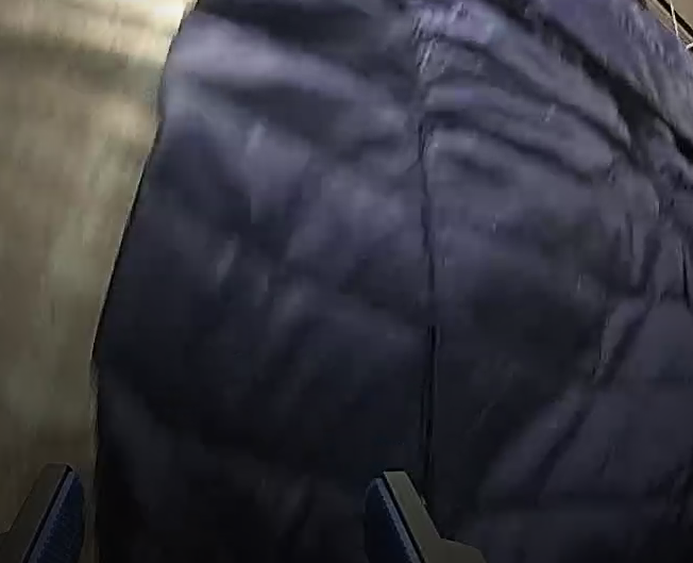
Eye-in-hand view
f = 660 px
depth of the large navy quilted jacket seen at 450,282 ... 9 inches
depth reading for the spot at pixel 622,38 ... 19 inches
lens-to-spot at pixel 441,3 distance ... 13 inches
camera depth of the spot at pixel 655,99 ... 18 inches
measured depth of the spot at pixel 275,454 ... 7 inches
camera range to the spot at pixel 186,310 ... 7 inches
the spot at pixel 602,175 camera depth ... 13 inches
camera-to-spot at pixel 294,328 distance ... 8 inches
